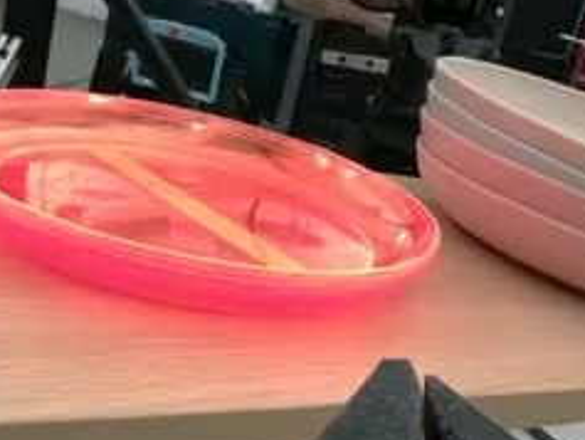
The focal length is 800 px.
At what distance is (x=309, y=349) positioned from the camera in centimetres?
18.9

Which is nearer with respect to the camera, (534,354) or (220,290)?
(220,290)

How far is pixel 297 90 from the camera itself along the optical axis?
2.757 m

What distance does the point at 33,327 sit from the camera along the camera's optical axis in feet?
0.547

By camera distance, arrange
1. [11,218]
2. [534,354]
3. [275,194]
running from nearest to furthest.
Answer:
1. [11,218]
2. [534,354]
3. [275,194]

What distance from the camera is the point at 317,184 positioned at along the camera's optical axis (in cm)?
30.2

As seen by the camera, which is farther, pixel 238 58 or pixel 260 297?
pixel 238 58

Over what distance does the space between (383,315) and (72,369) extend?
0.307 feet

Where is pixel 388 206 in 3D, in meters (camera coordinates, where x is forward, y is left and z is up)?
(0.278, -0.034, 0.004)

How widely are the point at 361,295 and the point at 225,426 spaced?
59 millimetres

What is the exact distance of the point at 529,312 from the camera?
25.2 centimetres

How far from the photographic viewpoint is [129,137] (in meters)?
0.300

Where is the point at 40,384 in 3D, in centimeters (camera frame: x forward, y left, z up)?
(14.8, 4.6, -3.0)

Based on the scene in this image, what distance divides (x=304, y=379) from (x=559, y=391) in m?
0.073

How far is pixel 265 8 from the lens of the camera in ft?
9.037

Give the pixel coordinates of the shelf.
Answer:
[277, 359]

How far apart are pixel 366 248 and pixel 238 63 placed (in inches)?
102.45

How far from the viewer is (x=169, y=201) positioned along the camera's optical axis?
0.256 meters
